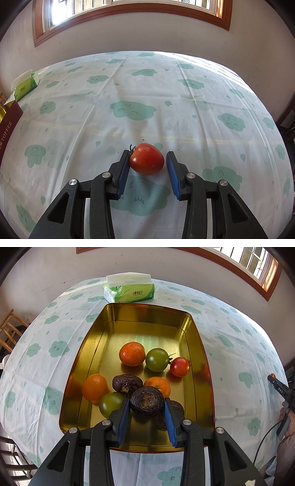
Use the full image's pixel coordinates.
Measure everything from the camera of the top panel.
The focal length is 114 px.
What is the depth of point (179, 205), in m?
0.09
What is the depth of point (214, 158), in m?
0.13
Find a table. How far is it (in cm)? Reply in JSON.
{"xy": [166, 92], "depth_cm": 21.4}
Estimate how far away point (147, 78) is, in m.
0.25
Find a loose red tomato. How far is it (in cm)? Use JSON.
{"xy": [147, 159], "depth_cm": 10.0}
